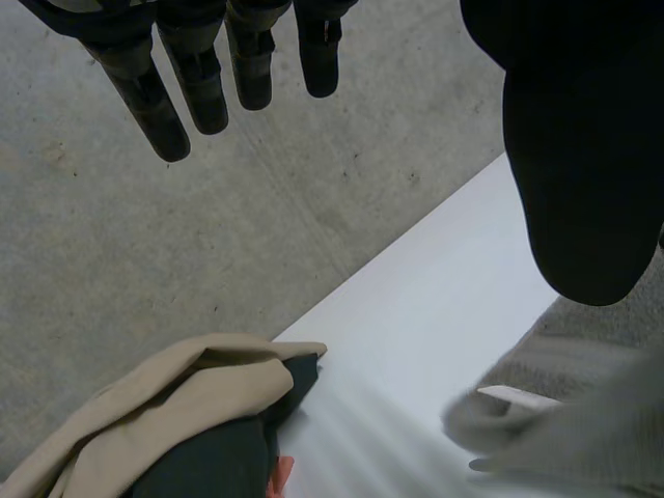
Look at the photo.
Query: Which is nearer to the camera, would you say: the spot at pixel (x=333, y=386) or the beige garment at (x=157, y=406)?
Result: That would be the beige garment at (x=157, y=406).
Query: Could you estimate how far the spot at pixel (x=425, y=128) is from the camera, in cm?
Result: It's roughly 76.5cm from the lens.
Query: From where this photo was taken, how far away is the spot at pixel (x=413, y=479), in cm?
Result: Maybe 27.5cm.
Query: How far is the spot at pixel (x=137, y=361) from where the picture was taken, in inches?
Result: 23.9in.
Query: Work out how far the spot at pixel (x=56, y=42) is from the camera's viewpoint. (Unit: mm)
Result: It's roughly 552mm from the lens.
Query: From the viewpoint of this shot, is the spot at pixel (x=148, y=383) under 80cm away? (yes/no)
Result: Yes.
